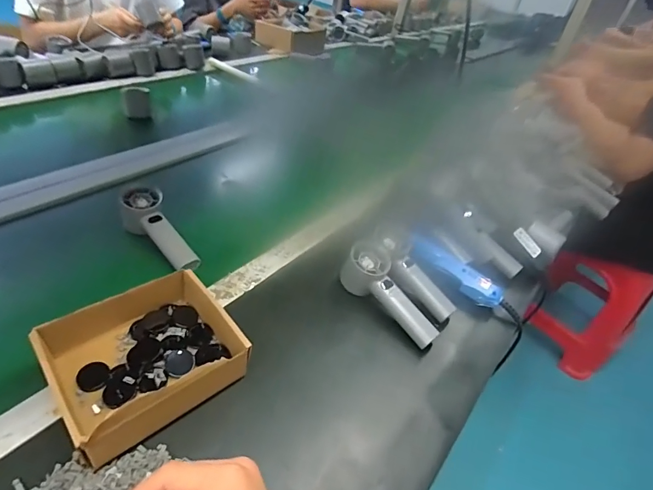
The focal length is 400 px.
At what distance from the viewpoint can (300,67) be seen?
1451 mm

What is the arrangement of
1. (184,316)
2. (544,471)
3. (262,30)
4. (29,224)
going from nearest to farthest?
(184,316) < (29,224) < (544,471) < (262,30)

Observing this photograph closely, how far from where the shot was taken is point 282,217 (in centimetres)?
87.0

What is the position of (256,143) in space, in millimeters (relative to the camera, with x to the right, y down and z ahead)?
(-179, -257, 1011)

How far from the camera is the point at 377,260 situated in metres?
0.552

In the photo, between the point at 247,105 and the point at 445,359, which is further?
the point at 247,105

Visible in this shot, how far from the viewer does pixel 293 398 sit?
17.64 inches

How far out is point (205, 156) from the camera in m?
0.854

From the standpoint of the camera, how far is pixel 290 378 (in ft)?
1.513

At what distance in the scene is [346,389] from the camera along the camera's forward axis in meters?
0.466

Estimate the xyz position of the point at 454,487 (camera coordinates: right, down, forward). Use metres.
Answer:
(0.385, 0.730, 1.199)

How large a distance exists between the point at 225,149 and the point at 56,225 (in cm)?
40.7

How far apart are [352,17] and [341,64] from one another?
52.5 cm

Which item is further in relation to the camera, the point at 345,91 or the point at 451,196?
the point at 345,91

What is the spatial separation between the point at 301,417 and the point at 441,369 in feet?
0.584

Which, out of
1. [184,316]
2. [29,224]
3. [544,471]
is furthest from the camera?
[544,471]

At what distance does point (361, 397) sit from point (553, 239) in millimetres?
432

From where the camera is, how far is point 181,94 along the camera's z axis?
3.974 ft

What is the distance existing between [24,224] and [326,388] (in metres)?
0.503

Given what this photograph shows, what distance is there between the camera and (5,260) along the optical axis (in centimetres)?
54.7

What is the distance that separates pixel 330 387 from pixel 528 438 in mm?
1009

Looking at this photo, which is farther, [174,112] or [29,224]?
[174,112]

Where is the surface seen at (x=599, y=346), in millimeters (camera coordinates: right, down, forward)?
(954, 354, 1393)
